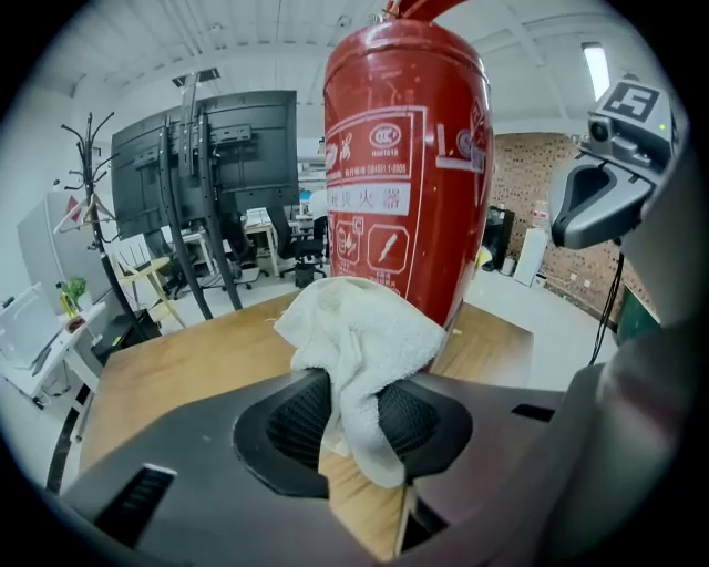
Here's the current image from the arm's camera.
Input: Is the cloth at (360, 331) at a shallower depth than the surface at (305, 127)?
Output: yes
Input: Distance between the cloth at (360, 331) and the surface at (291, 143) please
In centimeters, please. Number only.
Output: 104.4
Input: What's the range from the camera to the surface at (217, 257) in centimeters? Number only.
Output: 70.1
